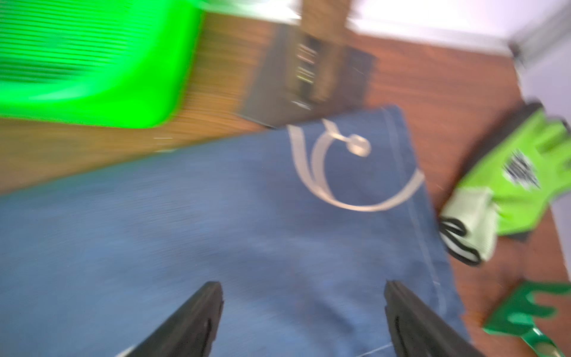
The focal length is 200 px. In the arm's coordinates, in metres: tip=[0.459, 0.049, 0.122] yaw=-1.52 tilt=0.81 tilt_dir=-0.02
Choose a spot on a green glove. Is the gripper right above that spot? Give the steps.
Green glove: at (525, 173)
Where the gripper would land: (281, 274)
Gap right in the picture ≈ 0.275 m
Gap up in the picture ≈ 0.100 m
Picture right, in the arm's axes = (cos(yaw), sin(yaw)) = (cos(-1.52), sin(-1.52)) = (0.051, -0.999)
Picture up, in the arm's axes = (-sin(yaw), cos(yaw)) = (0.999, 0.051)
Move = gap right × picture right + gap up × picture up = 0.275 × (0.051, -0.999) + 0.100 × (0.999, 0.051) = (0.114, -0.270) m
New position = tip + move = (0.459, 0.049) + (0.114, -0.270) = (0.573, -0.221) m
Length of the move = √(0.114² + (-0.270)²) = 0.293 m
Lined up (within 0.02 m)? 0.293 ≥ 0.02, so no
